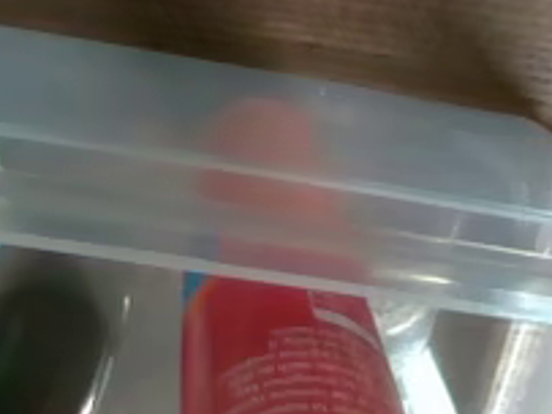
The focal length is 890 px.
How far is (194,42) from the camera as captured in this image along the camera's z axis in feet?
0.624

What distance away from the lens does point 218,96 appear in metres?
0.183

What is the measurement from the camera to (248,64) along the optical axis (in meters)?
0.192

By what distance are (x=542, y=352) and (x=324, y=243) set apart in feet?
0.450

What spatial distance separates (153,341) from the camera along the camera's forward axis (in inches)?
8.73

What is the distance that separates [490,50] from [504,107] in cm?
1.4

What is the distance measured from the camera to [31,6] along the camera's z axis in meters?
0.187

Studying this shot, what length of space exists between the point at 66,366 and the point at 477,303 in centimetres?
11.3

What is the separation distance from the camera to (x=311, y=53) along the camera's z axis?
0.626 feet

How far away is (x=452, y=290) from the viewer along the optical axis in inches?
3.99

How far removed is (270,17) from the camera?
0.616ft

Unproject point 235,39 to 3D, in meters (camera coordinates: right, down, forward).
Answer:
(-0.009, -0.036, 0.190)

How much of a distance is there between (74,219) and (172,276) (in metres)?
0.117

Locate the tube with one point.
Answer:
(289, 396)

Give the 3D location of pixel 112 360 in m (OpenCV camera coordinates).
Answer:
(-0.041, 0.039, 0.224)
